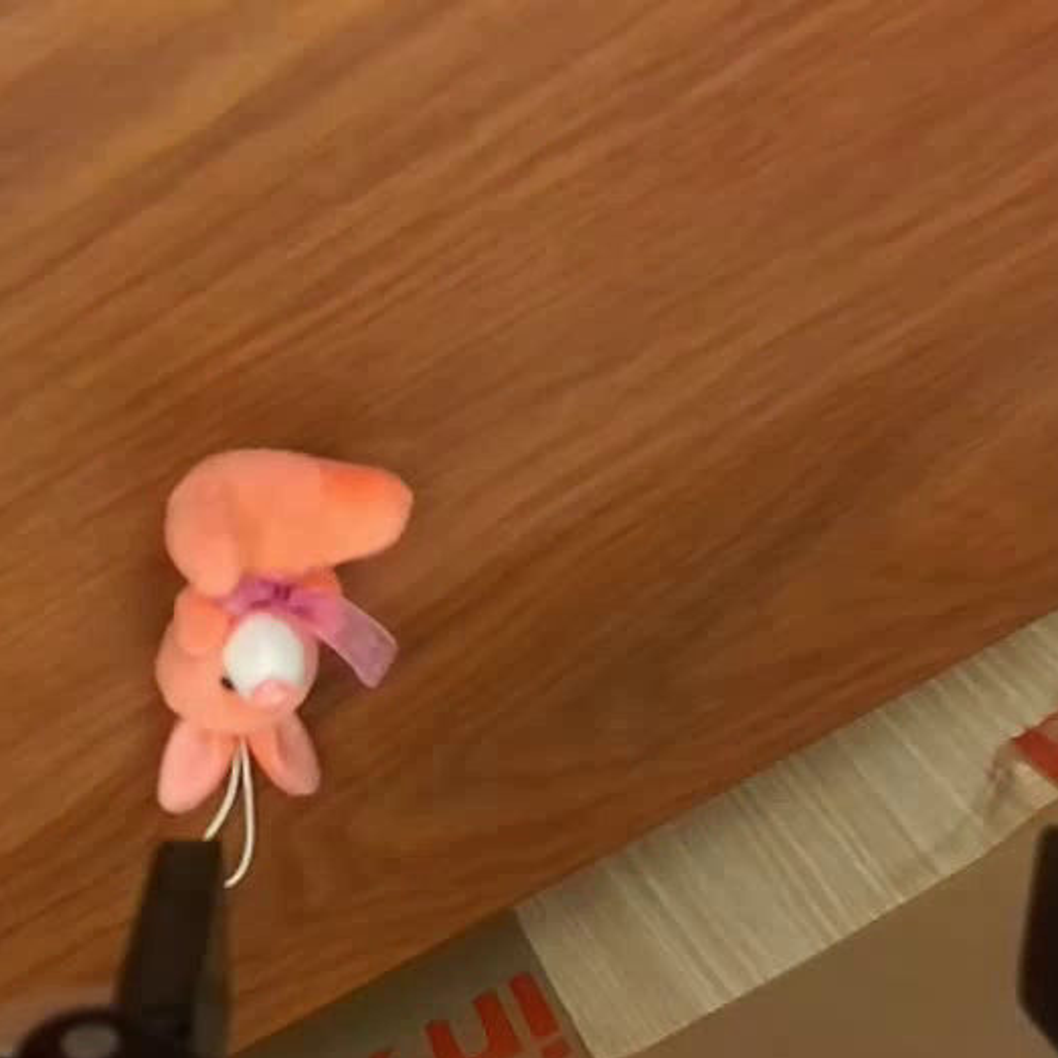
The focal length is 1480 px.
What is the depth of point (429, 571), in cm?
34.6
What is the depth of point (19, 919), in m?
0.36
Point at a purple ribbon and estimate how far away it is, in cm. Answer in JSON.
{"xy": [328, 613], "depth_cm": 31.4}
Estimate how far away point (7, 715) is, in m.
0.34
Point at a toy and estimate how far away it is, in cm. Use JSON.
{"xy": [282, 512], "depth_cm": 30.8}
